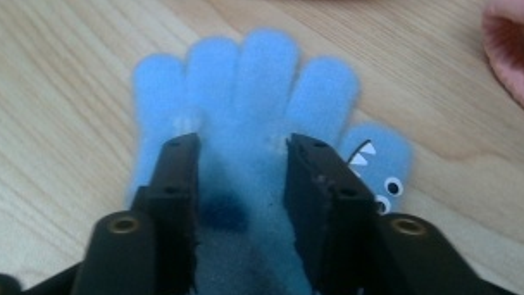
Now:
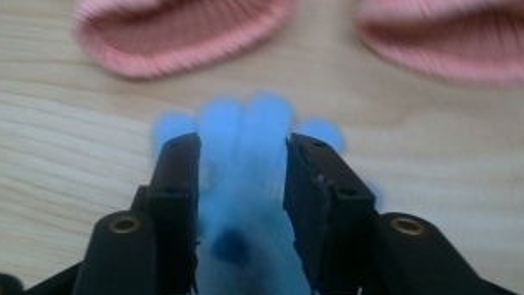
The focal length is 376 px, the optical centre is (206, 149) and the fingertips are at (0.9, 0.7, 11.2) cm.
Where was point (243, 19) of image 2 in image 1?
out of view
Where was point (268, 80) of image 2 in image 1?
[337, 38]
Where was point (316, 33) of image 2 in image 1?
[432, 15]
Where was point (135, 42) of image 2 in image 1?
out of view
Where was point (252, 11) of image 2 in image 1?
out of view
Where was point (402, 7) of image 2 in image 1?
out of view
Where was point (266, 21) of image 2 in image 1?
out of view
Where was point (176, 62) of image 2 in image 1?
out of view
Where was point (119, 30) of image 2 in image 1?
out of view
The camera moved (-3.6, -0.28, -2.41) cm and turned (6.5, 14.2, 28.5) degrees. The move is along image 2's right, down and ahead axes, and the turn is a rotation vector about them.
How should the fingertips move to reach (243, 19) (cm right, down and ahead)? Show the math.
In image 1: out of view, so can't triangulate
Depth by eye ≈ 17.2 cm
Right of the camera = (x − centre x) × depth / focal length = (243 − 206) × 17.2 / 376 = 1.7 cm
Down from the camera = (y − centre y) × depth / focal length = (19 − 149) × 17.2 / 376 = -5.9 cm
Offset = (right, down, depth) − fingertips = (1.7, -5.9, 17.2) − (0.9, 0.7, 11.2) = (0.8, -6.6, 6.0) cm
Between the fingers? no
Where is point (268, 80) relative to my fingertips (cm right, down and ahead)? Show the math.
In image 1: (337, 38)
Lens distortion: small
With the camera's turn undone = (337, 38) rotated by (-6.5, -14.2, -28.5) degrees = (187, 61)
Parallax in x = 187 − 268 = -81 px
Pixels from centre = 187 − 206 = -19 px
Depth = (focal length × move right − pixels from centre × move ahead) / parallax = (376 × (-3.6) − (-19) × (-2.41)) / (-81) = (-1353.6 − 45.79) / (-81) = -1399.39 / (-81) = 17.3 cm
Right of the camera = (x − centre x) × depth / focal length = (268 − 206) × 17.3 / 376 = 2.9 cm
Down from the camera = (y − centre y) × depth / focal length = (80 − 149) × 17.3 / 376 = -3.2 cm
Offset = (right, down, depth) − fingertips = (2.9, -3.2, 17.3) − (0.9, 0.7, 11.2) = (2.0, -3.9, 6.1) cm
Between the fingers? no
